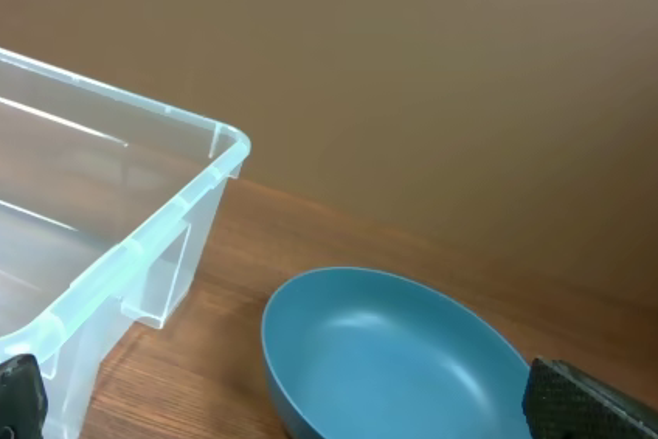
Prompt: Please find the distance between the blue bowl at (398, 376) and the gripper's fingertips. In centimeters, please. Roughly is fine. Just the number.
Response: 31

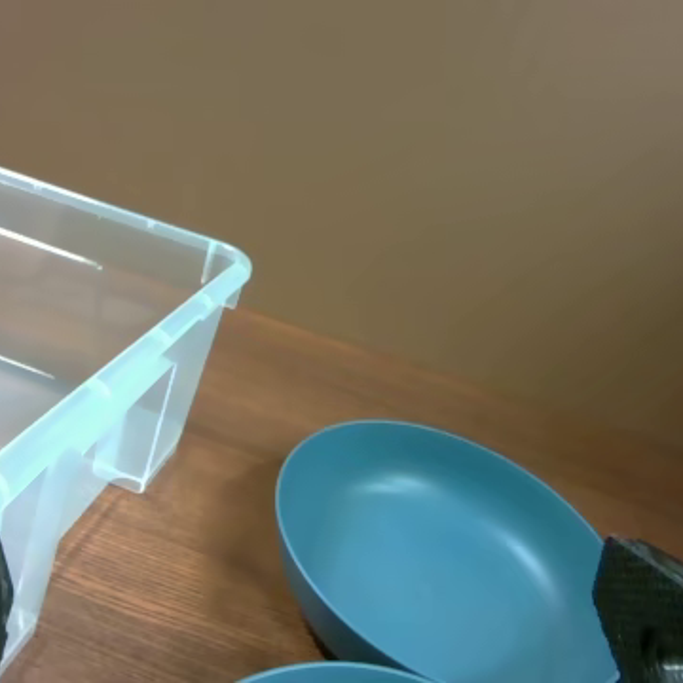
Prompt: Please find the distance between the blue bowl at (441, 551) and the gripper's fingertips. In centimeters, please. Roughly is fine. Just the number.
Response: 31

